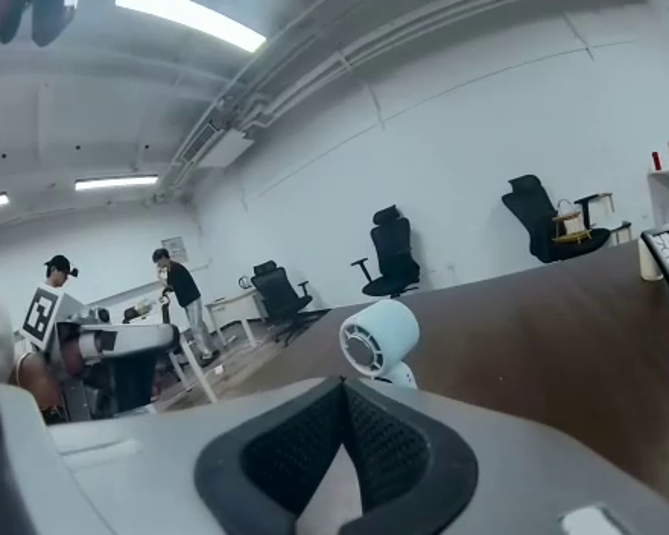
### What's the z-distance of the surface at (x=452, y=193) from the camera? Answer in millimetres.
2164

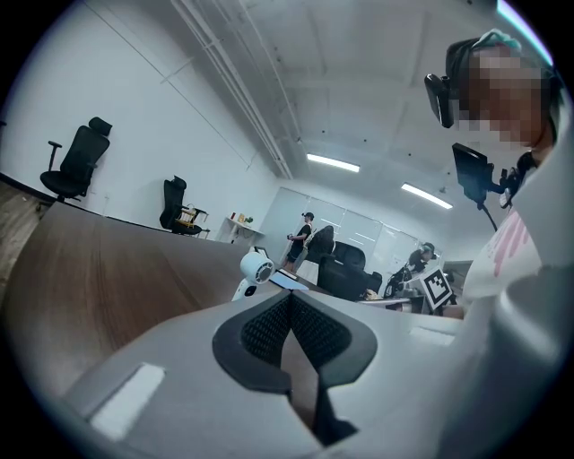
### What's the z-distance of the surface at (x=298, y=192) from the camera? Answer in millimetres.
4124

